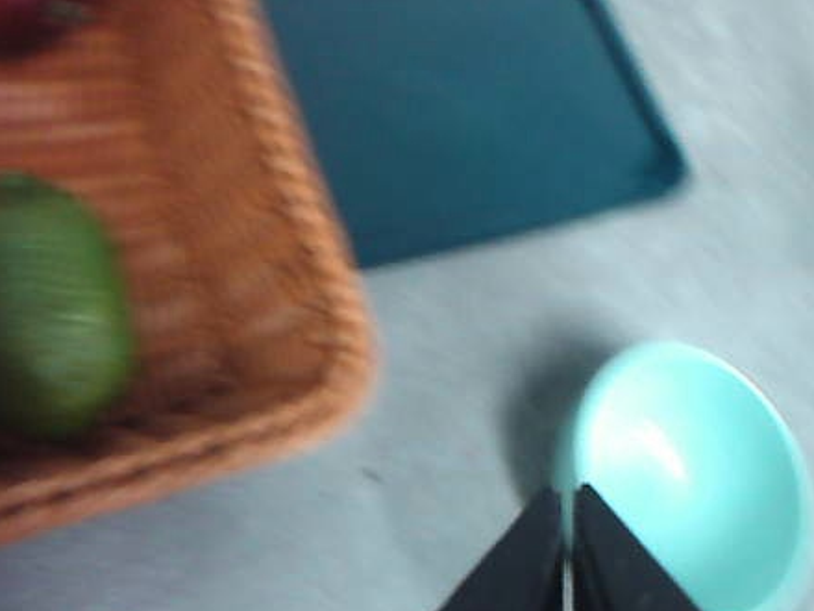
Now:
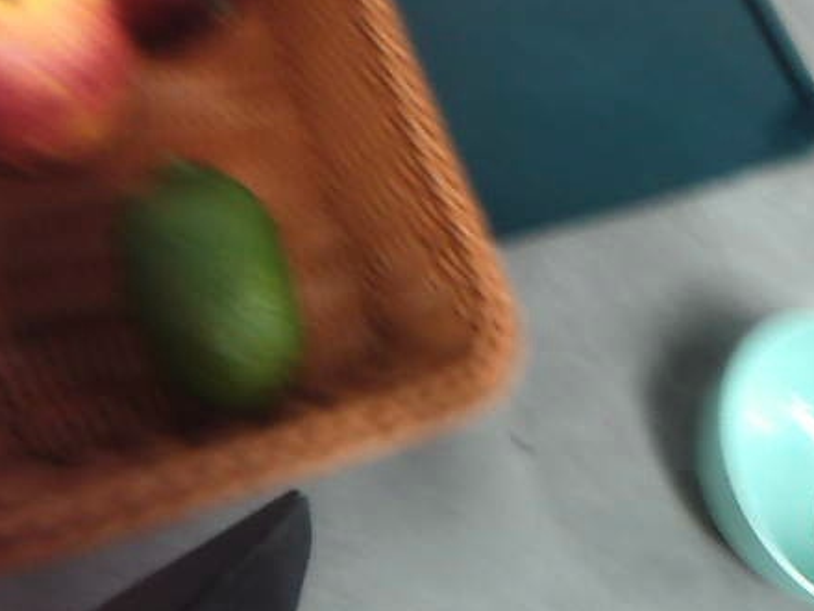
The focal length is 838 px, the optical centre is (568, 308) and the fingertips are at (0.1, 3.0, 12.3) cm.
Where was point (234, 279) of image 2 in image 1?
[57, 298]
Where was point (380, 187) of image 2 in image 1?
[229, 205]
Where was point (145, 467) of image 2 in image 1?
out of view
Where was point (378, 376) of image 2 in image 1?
[216, 404]
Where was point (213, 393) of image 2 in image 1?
[24, 422]
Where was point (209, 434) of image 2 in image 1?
[18, 466]
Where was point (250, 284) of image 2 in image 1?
[76, 303]
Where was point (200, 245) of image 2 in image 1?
[21, 259]
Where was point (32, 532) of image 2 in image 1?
out of view
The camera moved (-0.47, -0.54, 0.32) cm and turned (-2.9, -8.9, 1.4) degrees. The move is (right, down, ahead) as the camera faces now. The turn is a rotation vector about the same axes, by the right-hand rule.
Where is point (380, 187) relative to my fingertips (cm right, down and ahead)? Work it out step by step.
Same point in image 1: (229, 205)
Lens distortion: small, but the point shifts too little to triangulate reliably
Estimated depth ≈ 33.1 cm
Right of the camera = (x − centre x) × depth ÷ focal length = (380 − 568) × 33.1 ÷ 838 = -7.4 cm
Down from the camera = (y − centre y) × depth ÷ focal length = (187 − 308) × 33.1 ÷ 838 = -4.8 cm
Offset = (right, down, depth) − fingertips = (-7.4, -4.8, 33.1) − (0.1, 3.0, 12.3) = (-7.5, -7.8, 20.8) cm
Between the fingers? no
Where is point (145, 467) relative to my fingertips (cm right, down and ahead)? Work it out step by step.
Same point in image 1: out of view, so can't triangulate
Estimated depth ≈ 25.7 cm
Right of the camera = (x − centre x) × depth ÷ focal length = (145 − 568) × 25.7 ÷ 838 = -13.0 cm
Down from the camera = (y − centre y) × depth ÷ focal length = (467 − 308) × 25.7 ÷ 838 = 4.9 cm
Offset = (right, down, depth) − fingertips = (-13.0, 4.9, 25.7) − (0.1, 3.0, 12.3) = (-13.1, 1.9, 13.4) cm
Between the fingers? no
